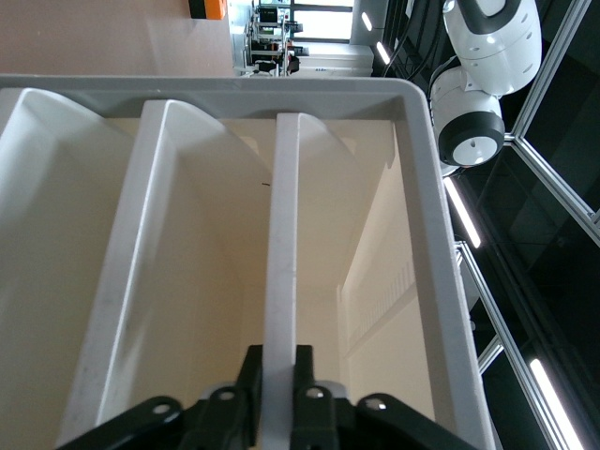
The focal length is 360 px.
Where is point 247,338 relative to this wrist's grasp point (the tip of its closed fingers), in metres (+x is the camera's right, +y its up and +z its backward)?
(-0.047, -0.053, -0.217)

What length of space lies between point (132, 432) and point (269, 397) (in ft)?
0.161

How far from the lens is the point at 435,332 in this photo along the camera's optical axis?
0.139 meters

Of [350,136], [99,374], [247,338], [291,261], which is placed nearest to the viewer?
[99,374]

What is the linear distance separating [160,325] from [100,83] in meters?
0.129

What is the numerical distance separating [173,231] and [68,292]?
2.51 inches

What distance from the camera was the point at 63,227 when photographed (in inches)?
7.62

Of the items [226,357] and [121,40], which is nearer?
[226,357]

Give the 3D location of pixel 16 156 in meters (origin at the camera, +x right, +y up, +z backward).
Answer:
(-0.135, 0.035, -0.170)

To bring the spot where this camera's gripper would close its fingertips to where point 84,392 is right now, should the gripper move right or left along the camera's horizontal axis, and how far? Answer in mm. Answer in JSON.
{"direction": "left", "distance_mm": 64}

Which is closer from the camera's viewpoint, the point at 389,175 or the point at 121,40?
the point at 389,175

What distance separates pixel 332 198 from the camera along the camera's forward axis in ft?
0.846

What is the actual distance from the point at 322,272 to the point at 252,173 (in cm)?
17.2

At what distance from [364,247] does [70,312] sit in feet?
0.683

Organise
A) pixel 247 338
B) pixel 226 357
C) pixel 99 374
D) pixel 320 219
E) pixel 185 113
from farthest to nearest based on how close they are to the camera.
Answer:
pixel 247 338 → pixel 226 357 → pixel 320 219 → pixel 185 113 → pixel 99 374

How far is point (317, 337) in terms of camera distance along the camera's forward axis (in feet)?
1.254

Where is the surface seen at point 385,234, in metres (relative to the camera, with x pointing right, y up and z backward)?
(0.056, -0.004, -0.245)

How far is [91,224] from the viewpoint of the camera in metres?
0.213

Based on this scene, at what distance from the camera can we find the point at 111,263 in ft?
0.470

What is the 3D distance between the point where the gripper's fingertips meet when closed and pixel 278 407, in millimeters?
32

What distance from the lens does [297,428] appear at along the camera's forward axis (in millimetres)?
93

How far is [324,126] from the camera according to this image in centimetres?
20.5

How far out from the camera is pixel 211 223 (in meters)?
0.275

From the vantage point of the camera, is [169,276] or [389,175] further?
[389,175]

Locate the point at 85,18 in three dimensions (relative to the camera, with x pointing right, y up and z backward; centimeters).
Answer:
(-23.0, 22.4, -38.2)

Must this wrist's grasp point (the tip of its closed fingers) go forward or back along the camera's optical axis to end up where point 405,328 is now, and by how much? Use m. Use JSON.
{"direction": "forward", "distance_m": 0.034}

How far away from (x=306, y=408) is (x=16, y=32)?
360 millimetres
